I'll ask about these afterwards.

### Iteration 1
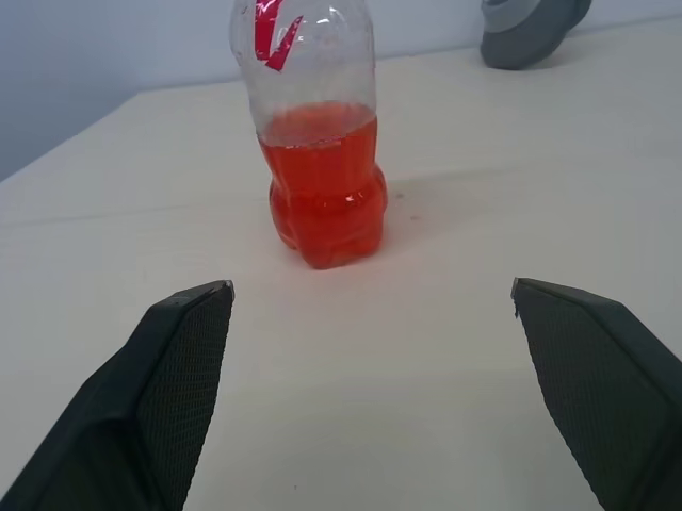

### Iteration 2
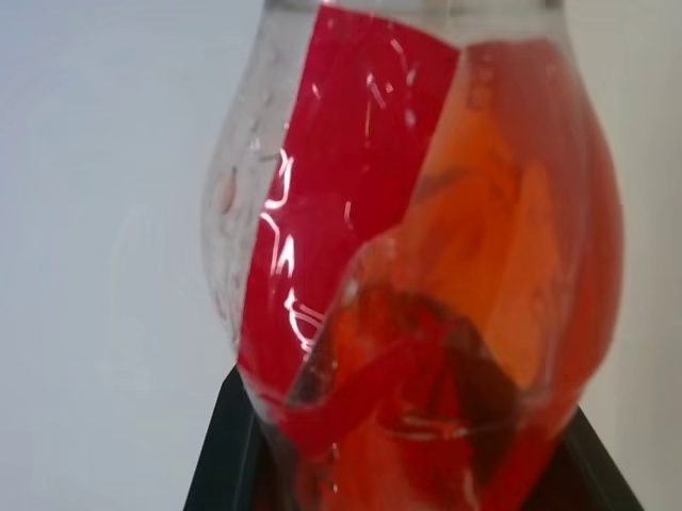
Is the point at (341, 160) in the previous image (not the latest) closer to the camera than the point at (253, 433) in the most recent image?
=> Nope.
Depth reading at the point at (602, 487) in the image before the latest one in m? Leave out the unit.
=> 0.069
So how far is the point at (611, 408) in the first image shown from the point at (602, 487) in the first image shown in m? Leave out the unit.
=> 0.014
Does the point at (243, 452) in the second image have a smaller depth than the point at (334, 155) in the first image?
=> Yep.
